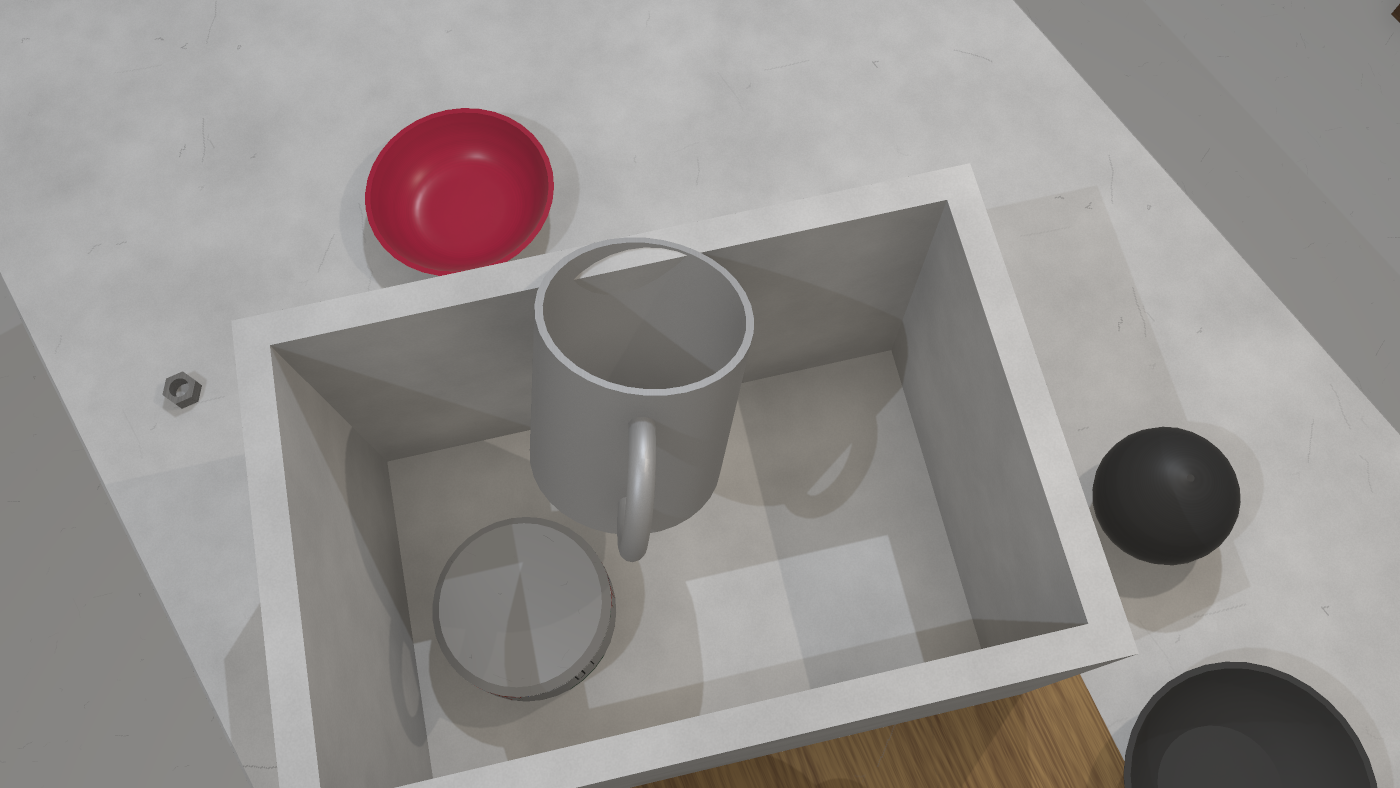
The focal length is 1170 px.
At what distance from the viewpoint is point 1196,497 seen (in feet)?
1.754

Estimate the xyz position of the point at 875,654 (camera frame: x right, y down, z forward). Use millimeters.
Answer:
(86, 128, 575)

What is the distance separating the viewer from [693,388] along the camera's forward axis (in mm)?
417

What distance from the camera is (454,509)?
1.980 ft

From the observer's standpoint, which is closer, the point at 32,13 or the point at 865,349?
the point at 865,349

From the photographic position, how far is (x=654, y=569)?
0.591 m

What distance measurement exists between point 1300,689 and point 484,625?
375 mm

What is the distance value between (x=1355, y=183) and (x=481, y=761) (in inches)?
61.78

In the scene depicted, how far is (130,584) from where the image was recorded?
1.501 meters

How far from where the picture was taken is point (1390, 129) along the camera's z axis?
167.7 cm

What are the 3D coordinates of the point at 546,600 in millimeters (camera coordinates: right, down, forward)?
(-72, 97, 552)

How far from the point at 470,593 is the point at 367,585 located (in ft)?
0.173

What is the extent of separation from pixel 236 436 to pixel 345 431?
0.382 ft

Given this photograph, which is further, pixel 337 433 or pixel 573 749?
pixel 337 433

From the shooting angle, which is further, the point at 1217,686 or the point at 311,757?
the point at 1217,686

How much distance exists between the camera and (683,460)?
448 millimetres

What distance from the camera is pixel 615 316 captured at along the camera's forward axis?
19.39 inches
